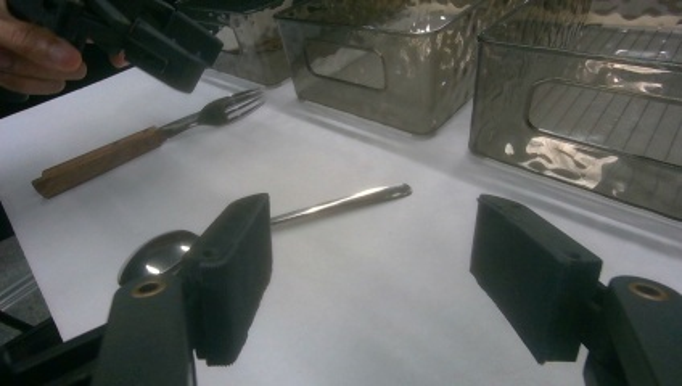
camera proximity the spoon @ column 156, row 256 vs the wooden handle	the spoon
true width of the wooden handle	2 centimetres
